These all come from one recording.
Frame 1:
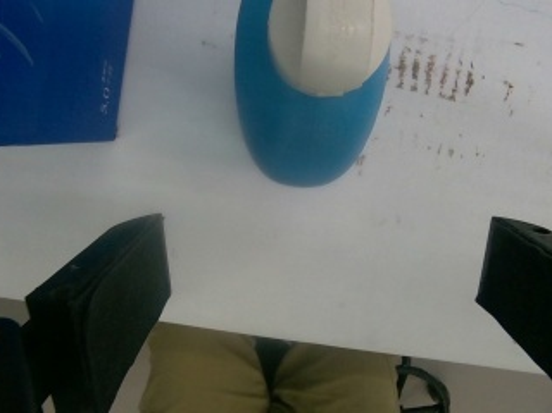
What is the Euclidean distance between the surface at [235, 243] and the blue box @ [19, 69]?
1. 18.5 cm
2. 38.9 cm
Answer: 1
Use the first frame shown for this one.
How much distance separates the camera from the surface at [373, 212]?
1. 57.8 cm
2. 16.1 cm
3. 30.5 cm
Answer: 3
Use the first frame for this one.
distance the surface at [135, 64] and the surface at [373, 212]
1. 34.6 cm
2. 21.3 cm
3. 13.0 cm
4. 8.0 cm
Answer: 2
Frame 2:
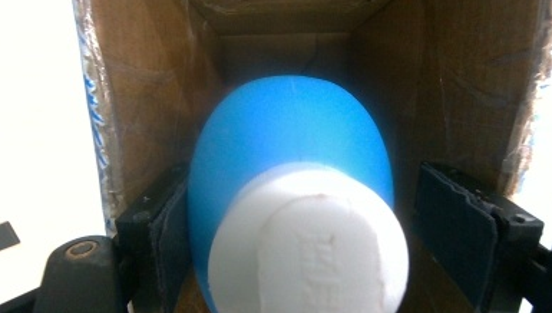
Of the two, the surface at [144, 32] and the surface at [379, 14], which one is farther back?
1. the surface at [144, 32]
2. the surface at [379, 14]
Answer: 2
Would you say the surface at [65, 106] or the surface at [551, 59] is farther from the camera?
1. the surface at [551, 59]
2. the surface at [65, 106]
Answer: 2
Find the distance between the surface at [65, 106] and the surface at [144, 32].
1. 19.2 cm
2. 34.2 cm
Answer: 1
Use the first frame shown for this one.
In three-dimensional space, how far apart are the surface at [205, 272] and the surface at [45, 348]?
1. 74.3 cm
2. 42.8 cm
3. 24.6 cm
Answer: 3
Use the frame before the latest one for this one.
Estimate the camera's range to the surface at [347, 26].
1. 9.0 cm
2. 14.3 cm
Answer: 1
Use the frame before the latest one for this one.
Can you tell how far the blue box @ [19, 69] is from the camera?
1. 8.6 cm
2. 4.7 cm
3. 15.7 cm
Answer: 3
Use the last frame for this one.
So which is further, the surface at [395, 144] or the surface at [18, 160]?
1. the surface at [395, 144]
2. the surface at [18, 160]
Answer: 2
